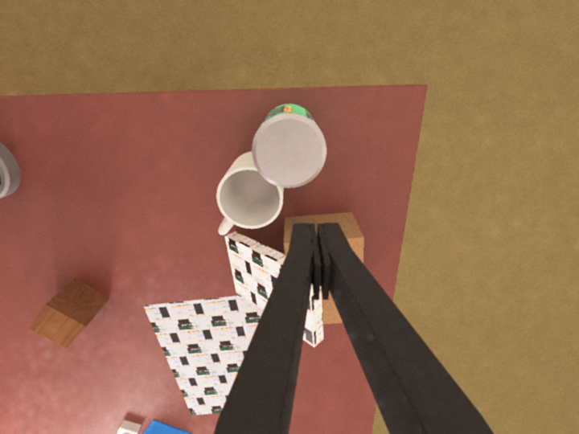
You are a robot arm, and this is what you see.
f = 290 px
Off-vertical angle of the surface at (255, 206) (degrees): 1
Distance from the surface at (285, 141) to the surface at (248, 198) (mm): 162
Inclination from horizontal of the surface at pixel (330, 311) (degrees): 0
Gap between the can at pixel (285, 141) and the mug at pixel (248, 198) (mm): 5
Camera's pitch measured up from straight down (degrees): 25
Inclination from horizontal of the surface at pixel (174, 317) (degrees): 0
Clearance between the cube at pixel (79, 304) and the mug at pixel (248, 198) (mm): 253
